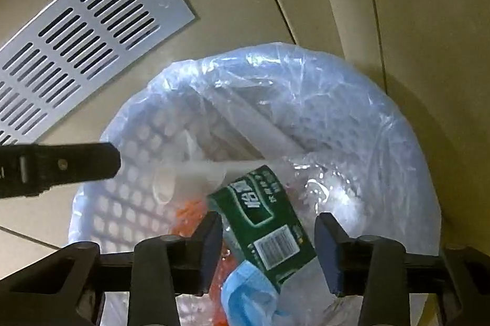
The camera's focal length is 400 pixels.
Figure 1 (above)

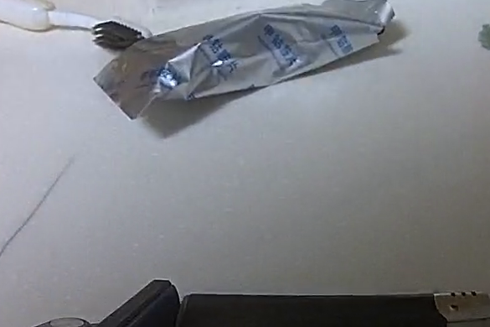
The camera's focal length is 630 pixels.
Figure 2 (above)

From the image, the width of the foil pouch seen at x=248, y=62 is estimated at 3.1 cm.
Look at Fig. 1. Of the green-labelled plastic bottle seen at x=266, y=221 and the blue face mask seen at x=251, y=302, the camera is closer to the blue face mask.
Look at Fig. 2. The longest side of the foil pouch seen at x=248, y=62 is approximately 13.3 cm.
